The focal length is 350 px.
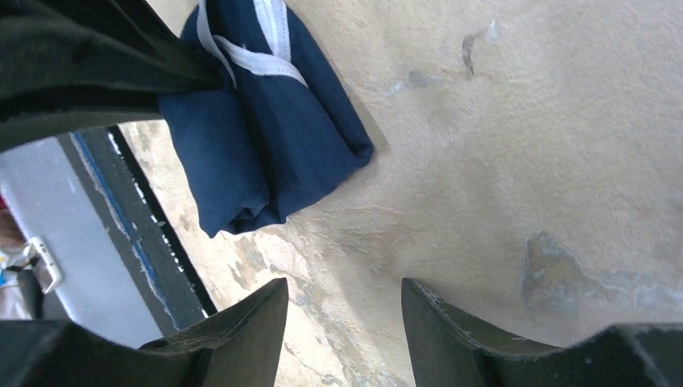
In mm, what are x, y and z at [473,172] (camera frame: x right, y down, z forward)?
(43, -9, 119)

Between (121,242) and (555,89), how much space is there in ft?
1.245

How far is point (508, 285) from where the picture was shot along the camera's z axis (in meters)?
0.125

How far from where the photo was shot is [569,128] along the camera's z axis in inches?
3.88

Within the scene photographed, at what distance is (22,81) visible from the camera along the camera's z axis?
84mm

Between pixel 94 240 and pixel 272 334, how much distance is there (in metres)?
0.383

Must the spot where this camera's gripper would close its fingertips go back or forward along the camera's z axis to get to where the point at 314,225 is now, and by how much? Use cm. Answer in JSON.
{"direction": "forward", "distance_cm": 3.1}

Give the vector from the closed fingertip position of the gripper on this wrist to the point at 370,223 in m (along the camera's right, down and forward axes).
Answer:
(0.012, -0.025, 0.009)

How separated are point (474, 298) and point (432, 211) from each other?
0.125 feet

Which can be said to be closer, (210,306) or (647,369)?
(647,369)

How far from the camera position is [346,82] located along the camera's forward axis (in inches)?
5.41

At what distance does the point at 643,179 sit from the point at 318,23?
11.9 centimetres

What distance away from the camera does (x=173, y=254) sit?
0.951 ft

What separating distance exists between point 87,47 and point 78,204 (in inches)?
14.54

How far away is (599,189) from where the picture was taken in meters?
0.099

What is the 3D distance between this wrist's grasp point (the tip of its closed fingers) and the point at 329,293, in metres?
0.046

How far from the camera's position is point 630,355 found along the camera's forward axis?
3.5 centimetres

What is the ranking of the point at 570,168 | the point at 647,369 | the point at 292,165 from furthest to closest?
the point at 292,165, the point at 570,168, the point at 647,369

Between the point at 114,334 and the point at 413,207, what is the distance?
53.5 cm

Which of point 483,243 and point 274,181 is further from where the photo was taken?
point 274,181

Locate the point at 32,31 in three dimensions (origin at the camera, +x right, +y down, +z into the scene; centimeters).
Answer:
(-7.4, -3.9, 8.1)

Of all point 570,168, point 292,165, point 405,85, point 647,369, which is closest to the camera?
point 647,369

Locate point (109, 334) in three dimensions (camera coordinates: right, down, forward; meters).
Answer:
(-0.351, 0.200, 0.508)

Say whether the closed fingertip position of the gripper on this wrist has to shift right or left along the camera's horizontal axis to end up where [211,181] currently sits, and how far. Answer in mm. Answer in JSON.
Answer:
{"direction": "left", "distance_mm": 56}

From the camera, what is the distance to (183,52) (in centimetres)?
15.3

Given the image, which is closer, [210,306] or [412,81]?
[412,81]

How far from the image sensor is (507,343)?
73mm
